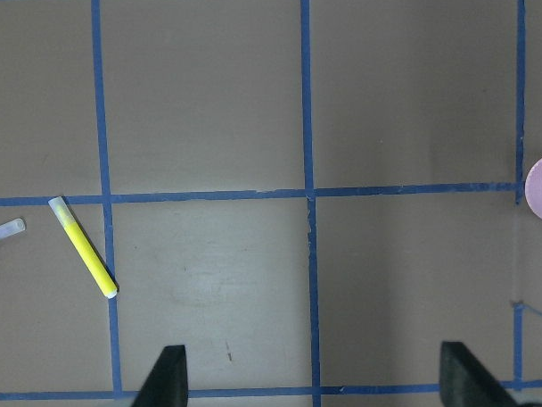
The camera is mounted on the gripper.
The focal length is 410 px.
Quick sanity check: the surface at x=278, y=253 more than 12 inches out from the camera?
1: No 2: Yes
2
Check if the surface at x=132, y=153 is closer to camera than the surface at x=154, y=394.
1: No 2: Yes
1
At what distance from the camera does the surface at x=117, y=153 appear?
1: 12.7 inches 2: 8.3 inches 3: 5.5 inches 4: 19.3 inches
4
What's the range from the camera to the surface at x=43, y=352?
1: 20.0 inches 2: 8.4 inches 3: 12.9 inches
1
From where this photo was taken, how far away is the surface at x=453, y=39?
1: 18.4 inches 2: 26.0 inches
1
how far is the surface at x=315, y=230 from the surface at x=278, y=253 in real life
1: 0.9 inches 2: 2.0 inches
2
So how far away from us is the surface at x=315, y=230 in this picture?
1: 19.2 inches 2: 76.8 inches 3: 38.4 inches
1
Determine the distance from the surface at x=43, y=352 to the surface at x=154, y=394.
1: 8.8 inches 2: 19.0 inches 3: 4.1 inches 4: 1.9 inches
2
